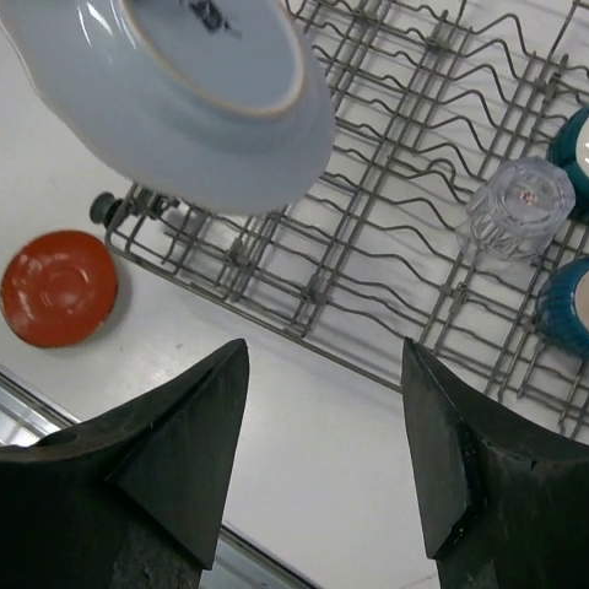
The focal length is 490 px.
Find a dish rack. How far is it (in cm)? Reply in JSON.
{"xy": [446, 95], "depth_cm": 48.7}
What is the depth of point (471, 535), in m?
0.067
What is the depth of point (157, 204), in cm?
44.9
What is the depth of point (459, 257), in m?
0.456
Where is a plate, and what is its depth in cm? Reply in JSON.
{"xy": [58, 285], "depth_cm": 47.5}
